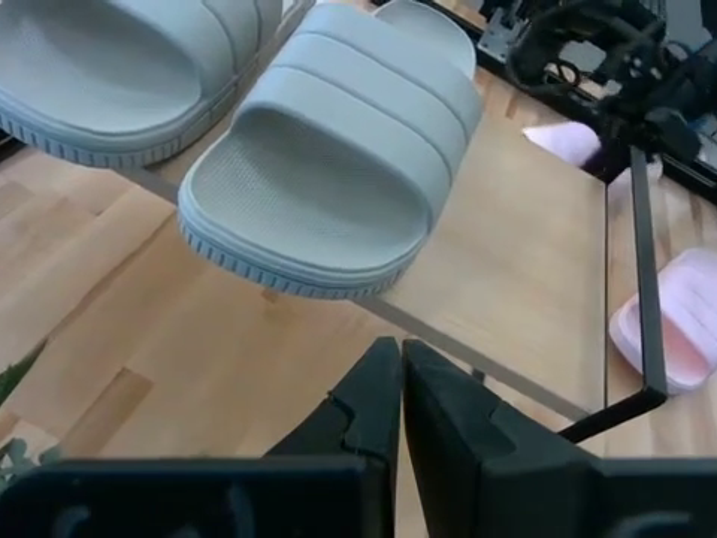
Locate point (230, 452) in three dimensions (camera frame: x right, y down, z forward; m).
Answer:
(-0.075, 0.107, 0.280)

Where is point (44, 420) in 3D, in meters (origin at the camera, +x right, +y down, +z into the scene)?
(-0.170, 0.082, 0.257)

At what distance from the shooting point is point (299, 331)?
1.117 ft

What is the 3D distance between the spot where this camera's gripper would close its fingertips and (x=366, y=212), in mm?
88

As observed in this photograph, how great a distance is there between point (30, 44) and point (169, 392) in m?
0.191

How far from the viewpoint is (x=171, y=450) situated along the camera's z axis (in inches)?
10.61

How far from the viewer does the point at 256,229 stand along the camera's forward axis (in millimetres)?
165

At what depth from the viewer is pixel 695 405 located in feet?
1.430

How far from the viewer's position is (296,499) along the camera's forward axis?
0.114ft

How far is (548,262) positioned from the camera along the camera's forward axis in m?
0.253

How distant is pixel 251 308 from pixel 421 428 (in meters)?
0.269

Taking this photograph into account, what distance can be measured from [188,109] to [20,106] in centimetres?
5.6

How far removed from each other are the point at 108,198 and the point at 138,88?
0.618ft

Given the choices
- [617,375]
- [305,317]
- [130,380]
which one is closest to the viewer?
[617,375]

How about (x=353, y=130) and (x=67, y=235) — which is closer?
(x=353, y=130)

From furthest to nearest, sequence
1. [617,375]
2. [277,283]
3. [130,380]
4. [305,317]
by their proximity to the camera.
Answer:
[305,317] → [130,380] → [617,375] → [277,283]

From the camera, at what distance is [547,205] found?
0.930ft

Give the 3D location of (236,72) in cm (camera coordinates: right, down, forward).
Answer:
(-5.4, -8.8, 21.6)

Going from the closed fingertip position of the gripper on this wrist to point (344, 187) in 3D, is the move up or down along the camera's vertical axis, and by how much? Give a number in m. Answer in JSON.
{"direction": "up", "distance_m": 0.052}

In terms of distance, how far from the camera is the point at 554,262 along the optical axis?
255mm

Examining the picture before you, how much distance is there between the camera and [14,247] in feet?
0.995

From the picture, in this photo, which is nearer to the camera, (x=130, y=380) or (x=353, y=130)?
(x=353, y=130)

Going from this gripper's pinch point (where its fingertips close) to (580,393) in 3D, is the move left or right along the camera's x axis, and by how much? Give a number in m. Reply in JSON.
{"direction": "right", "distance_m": 0.085}

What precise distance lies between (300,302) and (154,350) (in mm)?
104

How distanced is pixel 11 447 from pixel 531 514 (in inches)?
8.65

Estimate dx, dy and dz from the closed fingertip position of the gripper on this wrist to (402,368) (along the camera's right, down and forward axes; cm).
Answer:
(-0.2, -0.2, -2.0)

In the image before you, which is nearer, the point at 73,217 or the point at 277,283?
the point at 277,283
